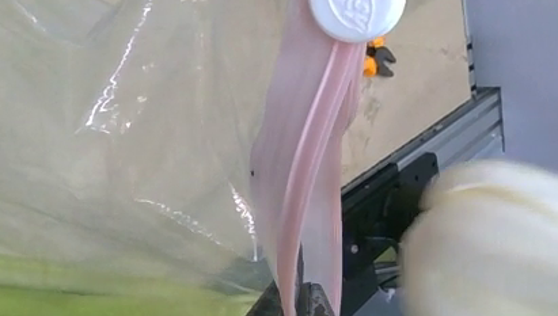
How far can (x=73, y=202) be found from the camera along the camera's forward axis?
341 mm

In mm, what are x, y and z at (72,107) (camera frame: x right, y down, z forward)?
(-119, -29, 353)

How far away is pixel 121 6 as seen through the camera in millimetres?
395

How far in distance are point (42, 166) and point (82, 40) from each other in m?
0.085

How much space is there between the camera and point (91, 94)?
358 millimetres

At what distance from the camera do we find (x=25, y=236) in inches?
13.18

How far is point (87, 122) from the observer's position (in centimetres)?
35.2

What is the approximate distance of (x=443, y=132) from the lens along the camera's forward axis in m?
0.733

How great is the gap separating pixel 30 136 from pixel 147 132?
0.209 feet

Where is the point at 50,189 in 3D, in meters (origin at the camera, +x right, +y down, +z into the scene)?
(-0.128, 0.018, 0.340)

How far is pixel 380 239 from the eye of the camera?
63.2 centimetres

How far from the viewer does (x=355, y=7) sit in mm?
124

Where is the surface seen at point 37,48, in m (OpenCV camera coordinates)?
(-0.141, -0.064, 0.359)

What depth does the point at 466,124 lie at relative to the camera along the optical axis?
0.774m
